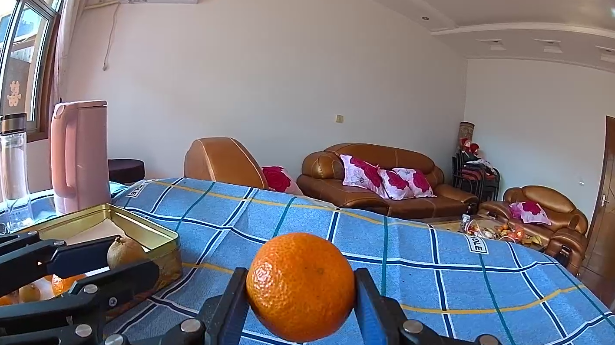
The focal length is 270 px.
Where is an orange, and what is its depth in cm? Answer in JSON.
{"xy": [299, 285], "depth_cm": 9.4}
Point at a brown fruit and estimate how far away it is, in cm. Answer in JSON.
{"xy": [123, 250], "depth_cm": 12.6}
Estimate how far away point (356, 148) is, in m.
2.845
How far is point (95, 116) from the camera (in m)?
0.372
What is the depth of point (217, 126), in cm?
240.6
